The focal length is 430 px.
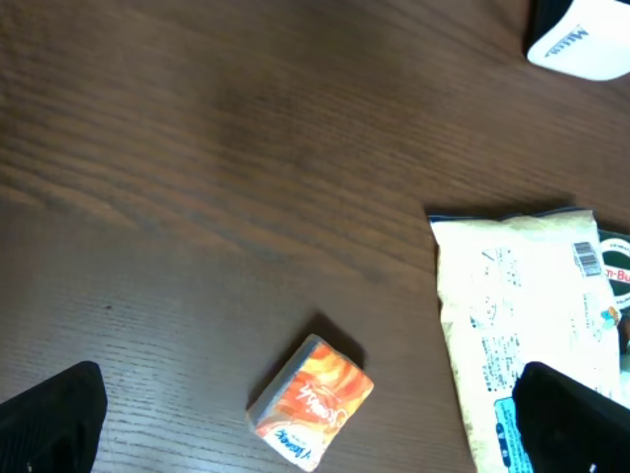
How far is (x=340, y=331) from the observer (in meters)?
0.311

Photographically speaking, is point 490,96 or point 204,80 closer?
point 204,80

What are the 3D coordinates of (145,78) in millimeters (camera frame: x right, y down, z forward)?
(-114, -106, 283)

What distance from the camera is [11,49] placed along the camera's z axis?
266 mm

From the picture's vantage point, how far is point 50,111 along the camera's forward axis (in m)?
0.271

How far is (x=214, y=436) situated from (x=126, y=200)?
0.564ft

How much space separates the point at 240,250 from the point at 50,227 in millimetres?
123

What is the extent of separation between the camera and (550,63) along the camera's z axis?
33.9 centimetres

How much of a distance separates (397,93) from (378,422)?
0.246 metres

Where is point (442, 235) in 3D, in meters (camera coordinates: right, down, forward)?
(0.090, 0.000, 0.303)

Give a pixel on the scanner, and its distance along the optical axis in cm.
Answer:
(604,32), 30.0 cm

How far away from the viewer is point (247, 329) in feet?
0.974

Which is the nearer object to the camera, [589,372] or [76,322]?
[76,322]

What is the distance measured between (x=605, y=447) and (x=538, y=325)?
26.1 cm

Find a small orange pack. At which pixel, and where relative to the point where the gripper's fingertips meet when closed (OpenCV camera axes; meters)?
[313,402], offset (0.001, 0.073, 0.180)

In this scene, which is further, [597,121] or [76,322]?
[597,121]

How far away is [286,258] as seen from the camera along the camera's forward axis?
30.3 centimetres

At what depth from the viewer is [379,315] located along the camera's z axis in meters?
0.317

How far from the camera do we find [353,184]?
313mm
